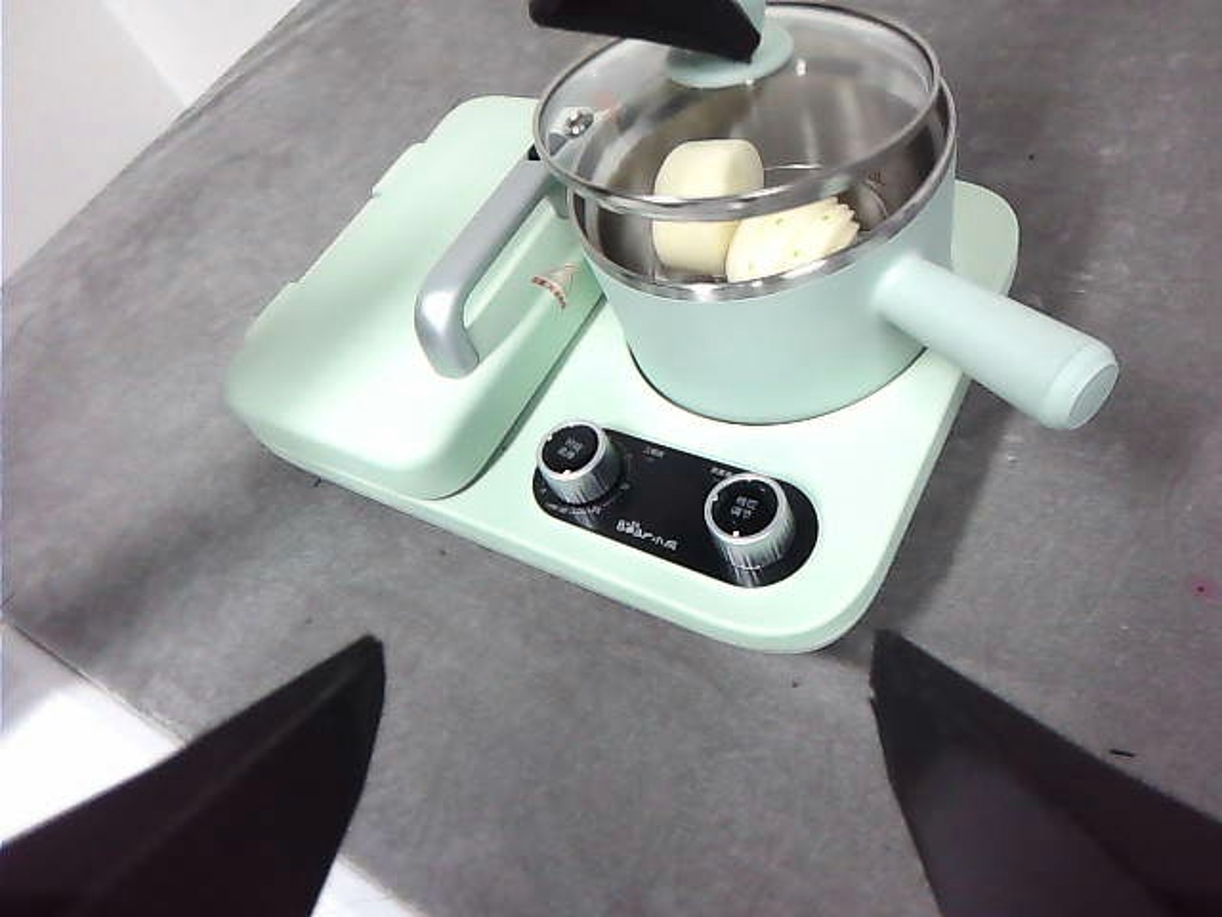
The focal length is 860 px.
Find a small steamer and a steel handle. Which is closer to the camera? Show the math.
Small steamer: pixel (785, 316), depth ≈ 32.3 cm
Steel handle: pixel (461, 287), depth ≈ 38.4 cm
Comparison: 32.3 < 38.4
Closer: small steamer
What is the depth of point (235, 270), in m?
0.673
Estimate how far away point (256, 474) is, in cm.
53.5
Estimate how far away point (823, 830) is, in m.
0.331
